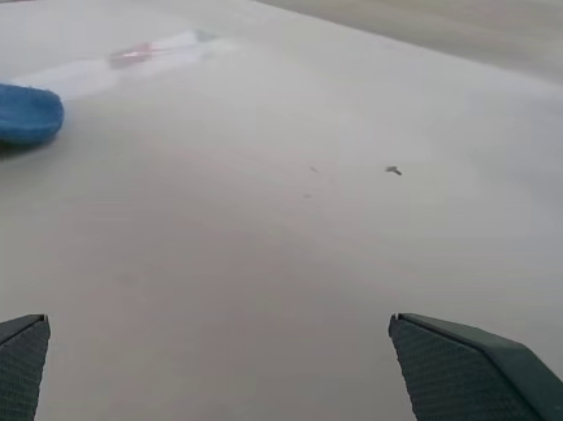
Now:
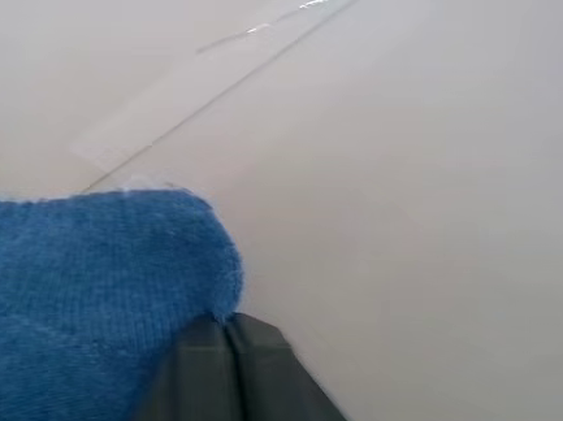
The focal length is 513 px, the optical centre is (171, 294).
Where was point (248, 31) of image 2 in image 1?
[95, 48]
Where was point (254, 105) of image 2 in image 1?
[83, 70]
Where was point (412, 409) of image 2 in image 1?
[91, 137]
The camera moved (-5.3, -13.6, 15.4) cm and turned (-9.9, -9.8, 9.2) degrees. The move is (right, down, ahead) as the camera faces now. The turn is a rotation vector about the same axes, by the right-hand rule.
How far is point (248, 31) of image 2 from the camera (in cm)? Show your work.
In image 1: (95, 48)
Lens distortion: small
Corrected for the turn = (95, 48) rotated by (9.9, 9.8, -9.2) degrees = (131, -56)
Disparity in x = 131 − 248 = -117 px
Pixels from centre = 131 − 171 = -40 px
Depth = (focal length × move right − pixels from centre × move ahead) ÷ disparity = (513 × (-5.3) − (-40) × 15.4) ÷ (-117) = (-2718.9 − (-616)) ÷ (-117) = -2102.9 ÷ (-117) = 18.0 cm
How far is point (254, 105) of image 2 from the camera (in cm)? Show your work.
In image 1: (83, 70)
Lens distortion: small
Corrected for the turn = (83, 70) rotated by (9.9, 9.8, -9.2) degrees = (123, -27)
Disparity in y = -27 − 105 = -132 px
Pixels from centre = -27 − 294 = -321 px
Depth = (focal length × move down − pixels from centre × move ahead) ÷ disparity = (513 × (-13.6) − (-321) × 15.4) ÷ (-132) = (-6976.8 − (-4943.4)) ÷ (-132) = -2033.4 ÷ (-132) = 15.4 cm
